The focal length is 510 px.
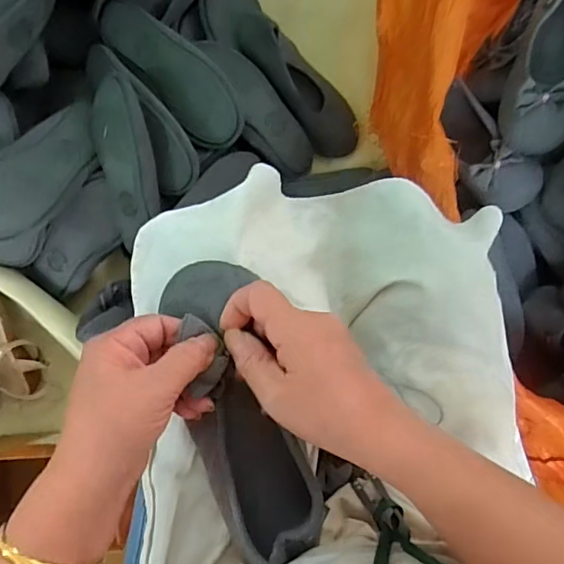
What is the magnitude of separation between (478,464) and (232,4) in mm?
773

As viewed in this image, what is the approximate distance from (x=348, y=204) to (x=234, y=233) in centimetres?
15.8

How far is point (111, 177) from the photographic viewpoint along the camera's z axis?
2.398 ft

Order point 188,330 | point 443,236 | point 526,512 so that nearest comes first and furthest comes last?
point 526,512, point 188,330, point 443,236

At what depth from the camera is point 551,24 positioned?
2.380 feet

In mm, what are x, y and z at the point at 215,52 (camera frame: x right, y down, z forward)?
(-97, -338, 801)

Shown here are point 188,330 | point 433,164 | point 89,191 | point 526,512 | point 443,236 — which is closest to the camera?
point 526,512

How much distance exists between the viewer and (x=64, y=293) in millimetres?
803

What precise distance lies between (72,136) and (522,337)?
0.710m

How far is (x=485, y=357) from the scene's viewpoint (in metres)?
0.416

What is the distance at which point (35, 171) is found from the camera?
724 millimetres

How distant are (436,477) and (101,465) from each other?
0.622 ft

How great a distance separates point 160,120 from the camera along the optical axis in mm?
711

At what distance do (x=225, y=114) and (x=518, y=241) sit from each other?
0.467 metres

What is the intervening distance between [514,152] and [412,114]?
0.522 feet

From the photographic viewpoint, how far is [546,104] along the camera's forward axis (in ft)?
2.261

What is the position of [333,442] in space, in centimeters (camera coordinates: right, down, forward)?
(3.0, 9.5, 29.1)

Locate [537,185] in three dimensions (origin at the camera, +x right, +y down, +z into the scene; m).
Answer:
(0.366, -0.137, 0.724)

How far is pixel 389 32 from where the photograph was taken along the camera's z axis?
78.0 centimetres

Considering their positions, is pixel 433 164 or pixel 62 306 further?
pixel 62 306

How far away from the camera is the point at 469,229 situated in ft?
1.444

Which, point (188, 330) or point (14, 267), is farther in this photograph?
point (14, 267)

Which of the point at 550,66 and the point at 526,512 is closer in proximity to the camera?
the point at 526,512
